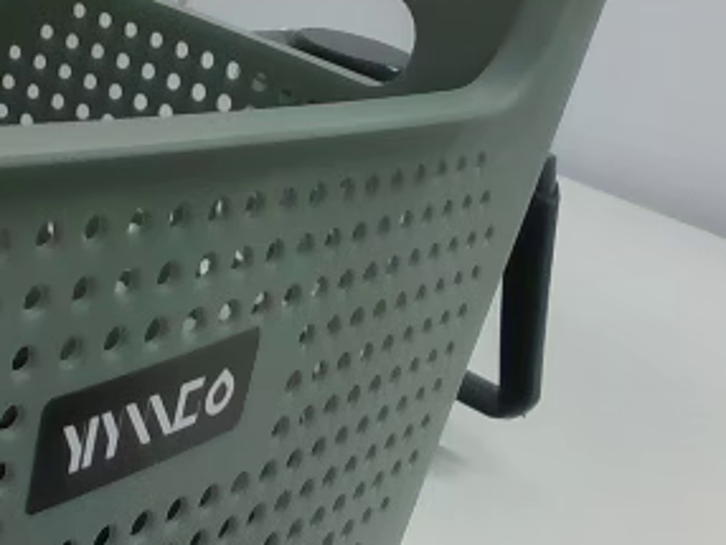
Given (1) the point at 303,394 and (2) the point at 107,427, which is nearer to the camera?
(2) the point at 107,427

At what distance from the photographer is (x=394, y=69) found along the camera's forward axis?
0.517 m

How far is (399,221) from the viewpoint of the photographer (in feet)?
1.055

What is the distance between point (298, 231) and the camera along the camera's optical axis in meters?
0.282

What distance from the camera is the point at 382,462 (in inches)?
14.51

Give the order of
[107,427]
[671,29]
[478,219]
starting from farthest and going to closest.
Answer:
[671,29] → [478,219] → [107,427]

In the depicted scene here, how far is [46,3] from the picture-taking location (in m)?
0.490

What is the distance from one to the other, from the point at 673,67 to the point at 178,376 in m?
0.753

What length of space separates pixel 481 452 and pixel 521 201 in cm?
19.0

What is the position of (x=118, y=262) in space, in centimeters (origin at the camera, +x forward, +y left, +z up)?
(23.8, 3.8, 0.2)

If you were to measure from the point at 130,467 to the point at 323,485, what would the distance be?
0.085 metres

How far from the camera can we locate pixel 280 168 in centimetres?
26.7

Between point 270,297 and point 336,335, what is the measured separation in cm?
3.4

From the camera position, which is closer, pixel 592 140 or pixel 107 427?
pixel 107 427

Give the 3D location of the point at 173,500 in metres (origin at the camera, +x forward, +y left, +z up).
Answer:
(0.281, 0.035, -0.042)

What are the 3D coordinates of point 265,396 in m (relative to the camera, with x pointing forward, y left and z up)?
(0.297, 0.019, -0.024)

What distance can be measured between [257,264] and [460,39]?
16.7 centimetres

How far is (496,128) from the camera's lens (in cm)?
34.3

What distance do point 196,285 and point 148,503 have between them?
44mm

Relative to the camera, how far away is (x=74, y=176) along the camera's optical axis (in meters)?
0.218

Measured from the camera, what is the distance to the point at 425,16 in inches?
16.89

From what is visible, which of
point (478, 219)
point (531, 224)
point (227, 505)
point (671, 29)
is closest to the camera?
point (227, 505)
